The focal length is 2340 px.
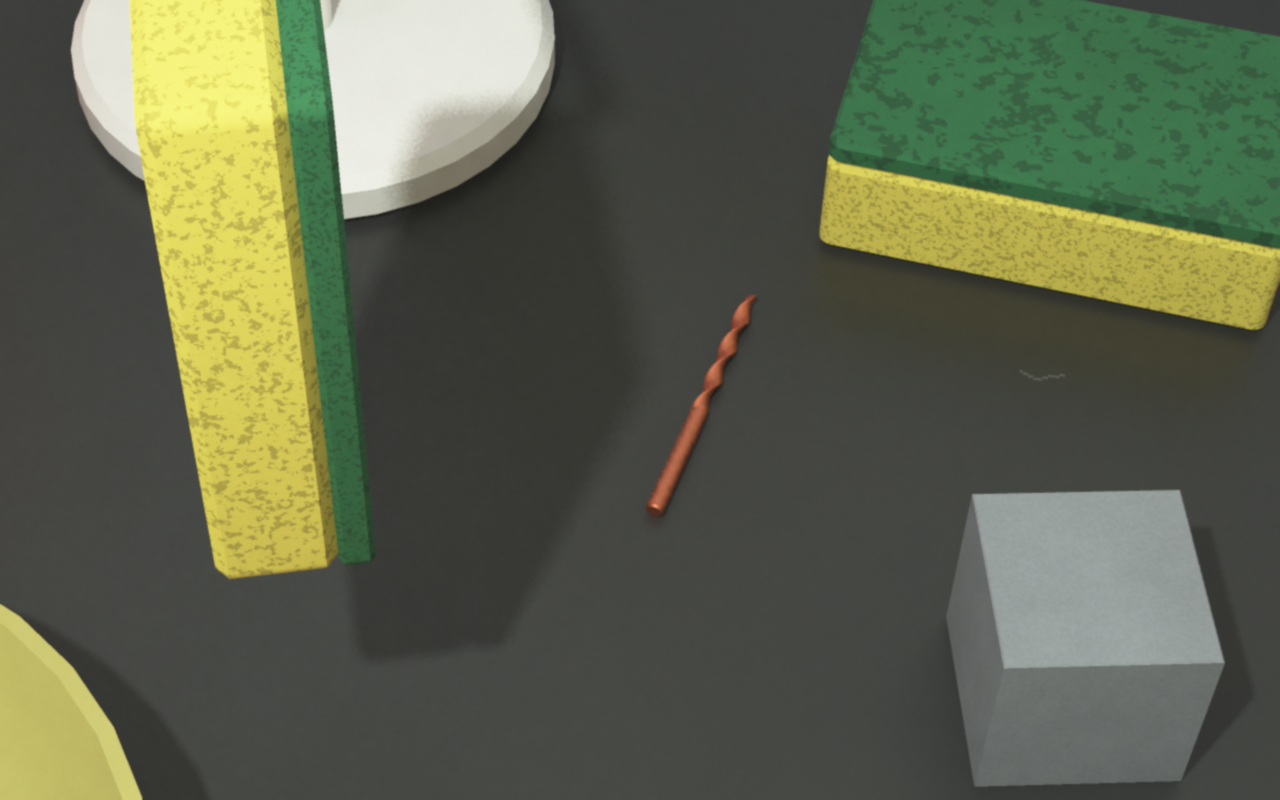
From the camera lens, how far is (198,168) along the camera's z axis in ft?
1.01

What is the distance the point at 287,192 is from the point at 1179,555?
0.20m

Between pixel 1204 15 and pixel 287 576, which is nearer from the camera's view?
pixel 287 576

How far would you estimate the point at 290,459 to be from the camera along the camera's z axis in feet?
1.16

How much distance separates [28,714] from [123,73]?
0.667 ft

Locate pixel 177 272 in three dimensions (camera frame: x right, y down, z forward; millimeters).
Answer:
(-64, -18, 321)

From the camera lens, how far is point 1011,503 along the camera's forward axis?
1.470 ft

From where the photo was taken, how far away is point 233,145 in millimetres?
305

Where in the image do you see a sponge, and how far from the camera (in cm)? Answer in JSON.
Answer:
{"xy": [256, 275], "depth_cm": 32.4}

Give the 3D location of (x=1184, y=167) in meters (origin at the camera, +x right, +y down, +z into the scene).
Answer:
(0.122, -0.052, 0.523)

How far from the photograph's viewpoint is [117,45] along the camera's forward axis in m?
0.57

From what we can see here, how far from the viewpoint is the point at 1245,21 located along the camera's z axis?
0.61 meters

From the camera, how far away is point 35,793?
412 millimetres

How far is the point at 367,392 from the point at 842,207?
0.385 feet

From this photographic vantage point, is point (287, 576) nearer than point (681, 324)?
Yes

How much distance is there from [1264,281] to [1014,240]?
56 mm

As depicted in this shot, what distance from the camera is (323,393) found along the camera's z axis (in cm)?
34.5

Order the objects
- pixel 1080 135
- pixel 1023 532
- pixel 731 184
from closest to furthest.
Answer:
pixel 1023 532
pixel 1080 135
pixel 731 184
